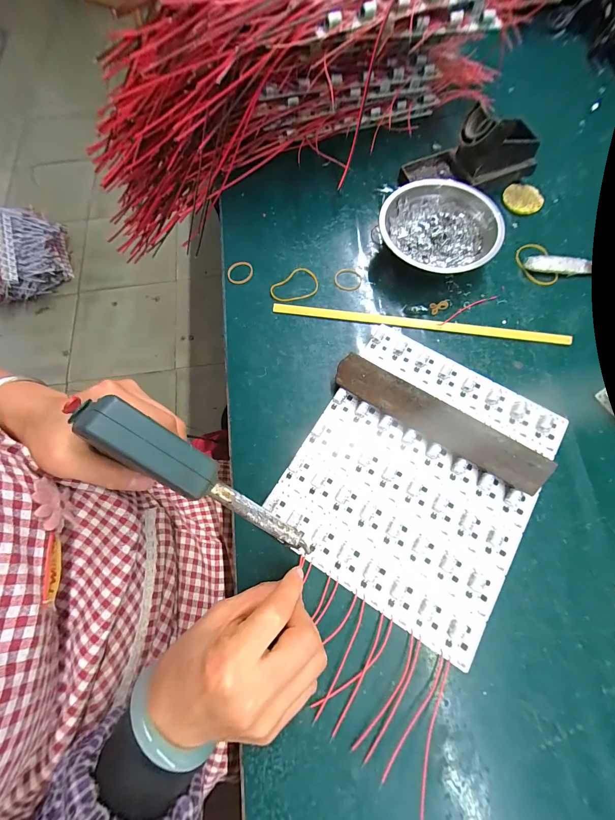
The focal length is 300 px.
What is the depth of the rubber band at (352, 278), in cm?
34.8
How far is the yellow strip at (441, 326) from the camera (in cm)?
32.7
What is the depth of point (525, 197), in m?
0.371
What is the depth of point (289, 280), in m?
0.343
